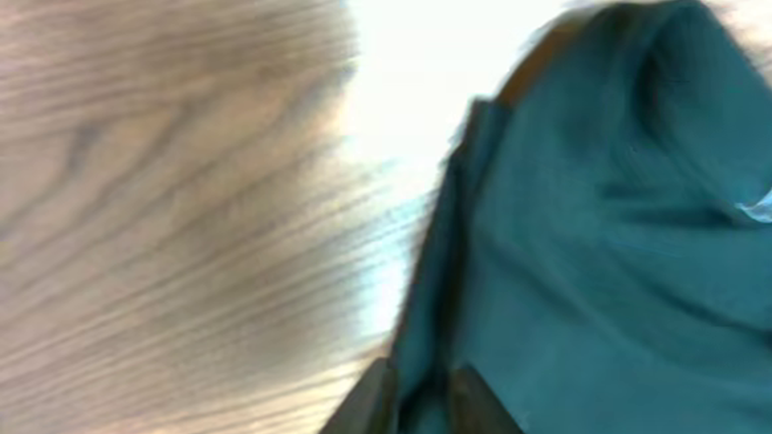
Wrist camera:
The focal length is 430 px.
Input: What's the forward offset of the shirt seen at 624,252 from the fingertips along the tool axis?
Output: roughly 9.3cm
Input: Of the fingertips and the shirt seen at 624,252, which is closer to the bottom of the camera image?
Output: the fingertips
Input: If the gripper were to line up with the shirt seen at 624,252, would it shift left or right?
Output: right
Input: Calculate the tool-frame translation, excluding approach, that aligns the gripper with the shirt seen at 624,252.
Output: 8.7cm to the right / 2.1cm down
